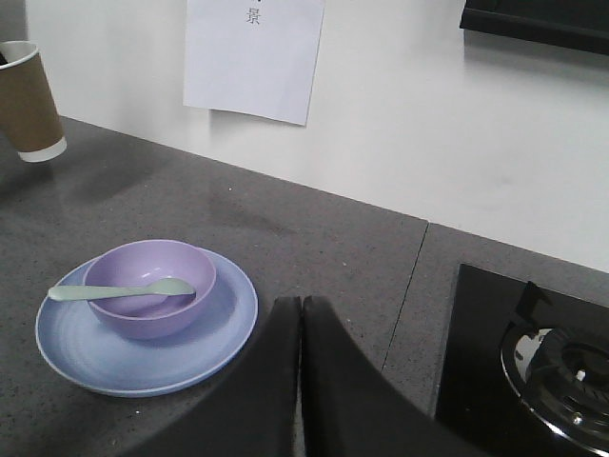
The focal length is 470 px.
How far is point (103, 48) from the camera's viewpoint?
0.865 metres

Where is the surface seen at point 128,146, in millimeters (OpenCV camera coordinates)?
(-345, -142, 893)

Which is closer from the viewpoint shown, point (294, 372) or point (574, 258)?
point (294, 372)

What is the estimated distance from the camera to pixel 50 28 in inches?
34.93

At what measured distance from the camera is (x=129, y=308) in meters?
0.523

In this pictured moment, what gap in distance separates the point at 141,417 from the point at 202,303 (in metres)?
0.114

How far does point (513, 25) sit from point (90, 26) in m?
0.715

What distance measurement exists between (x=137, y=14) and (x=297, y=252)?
0.510 metres

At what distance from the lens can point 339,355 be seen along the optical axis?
87mm

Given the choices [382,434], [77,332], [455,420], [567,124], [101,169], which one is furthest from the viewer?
[101,169]

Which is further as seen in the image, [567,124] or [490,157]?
[490,157]

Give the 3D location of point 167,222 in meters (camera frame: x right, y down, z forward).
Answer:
(-0.209, 0.003, 0.691)

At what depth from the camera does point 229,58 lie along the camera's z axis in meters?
0.739

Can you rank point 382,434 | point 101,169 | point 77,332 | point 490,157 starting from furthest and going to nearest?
point 101,169 > point 490,157 > point 77,332 > point 382,434

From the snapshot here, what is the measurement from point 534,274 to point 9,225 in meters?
0.737

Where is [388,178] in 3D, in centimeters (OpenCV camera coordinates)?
(13.0, -6.9, 77.5)

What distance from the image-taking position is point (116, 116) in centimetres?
92.8

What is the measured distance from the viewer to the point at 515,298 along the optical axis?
0.623 meters

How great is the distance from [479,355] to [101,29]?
2.685 feet

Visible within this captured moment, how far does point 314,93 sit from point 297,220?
0.207m

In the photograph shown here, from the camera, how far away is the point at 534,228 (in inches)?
28.44

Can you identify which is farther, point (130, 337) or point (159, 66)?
point (159, 66)

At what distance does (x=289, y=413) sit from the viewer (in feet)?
0.227
